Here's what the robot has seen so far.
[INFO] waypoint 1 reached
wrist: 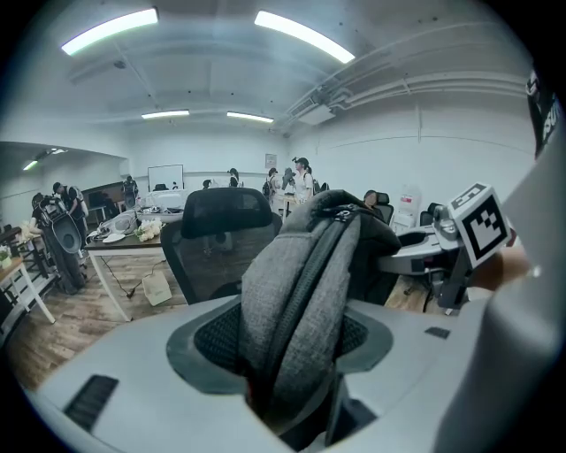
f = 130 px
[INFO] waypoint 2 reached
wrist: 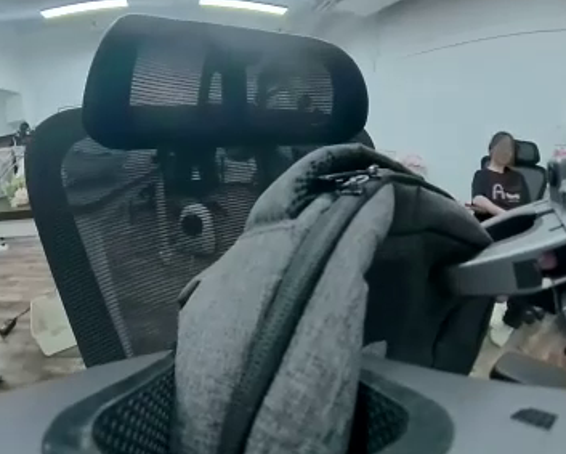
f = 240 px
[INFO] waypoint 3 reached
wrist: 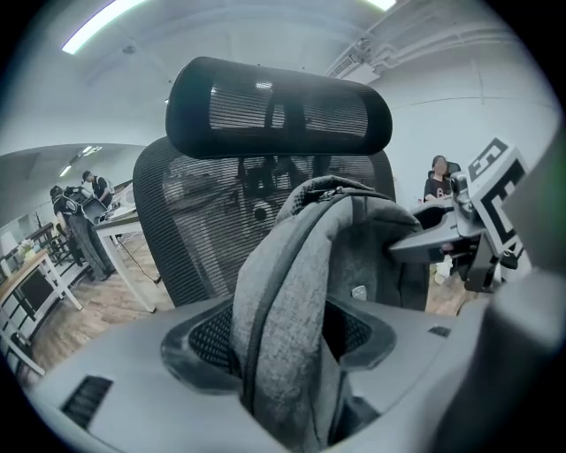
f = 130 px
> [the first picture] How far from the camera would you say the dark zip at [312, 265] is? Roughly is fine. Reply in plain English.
I'd estimate 9 centimetres.
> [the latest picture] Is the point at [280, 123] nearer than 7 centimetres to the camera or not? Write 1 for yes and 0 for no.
0
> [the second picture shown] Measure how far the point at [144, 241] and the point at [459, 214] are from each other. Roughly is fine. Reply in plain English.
Best guess: 29 centimetres.
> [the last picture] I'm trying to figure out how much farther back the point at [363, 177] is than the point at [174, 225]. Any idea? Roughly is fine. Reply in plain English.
Depth difference is 9 centimetres.
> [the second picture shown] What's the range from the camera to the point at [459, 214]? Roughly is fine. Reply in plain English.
Estimated at 15 centimetres.
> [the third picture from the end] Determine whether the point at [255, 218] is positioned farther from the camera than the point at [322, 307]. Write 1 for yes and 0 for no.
1
